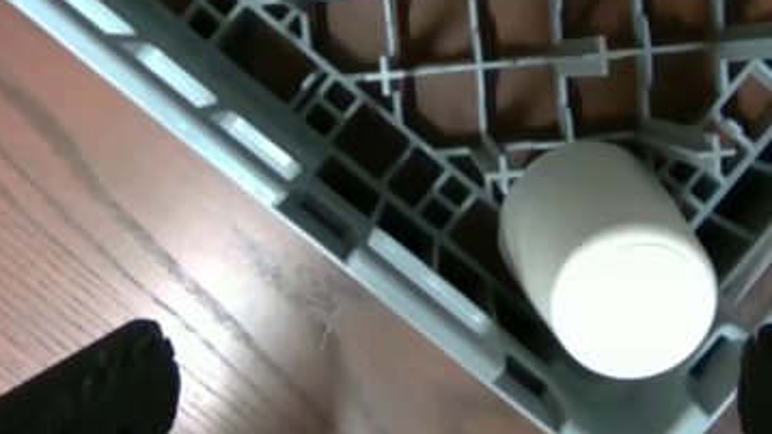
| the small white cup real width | 2.4 inches |
